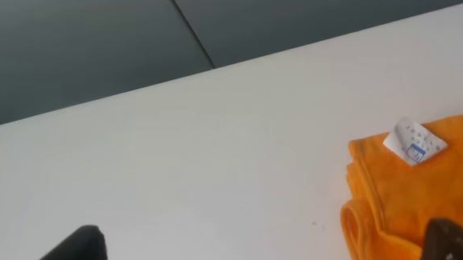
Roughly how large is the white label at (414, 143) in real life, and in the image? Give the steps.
True span ≈ 3.5 cm
Edge pixels: (394, 128), (431, 156)
Span in pixels = √((431 − 394)² + (156 − 128)²) = 46 px
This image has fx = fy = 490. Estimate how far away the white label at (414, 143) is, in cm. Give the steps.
Depth = focal length × true span ÷ span in pixels = 490 × 3.5 ÷ 46 = 37.3 cm
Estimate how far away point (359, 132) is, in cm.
45.0
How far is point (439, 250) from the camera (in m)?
0.10
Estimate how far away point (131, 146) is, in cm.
50.2
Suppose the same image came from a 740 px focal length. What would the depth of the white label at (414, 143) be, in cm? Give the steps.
Depth = focal length × true span ÷ span in pixels = 740 × 3.5 ÷ 46 = 56.3 cm
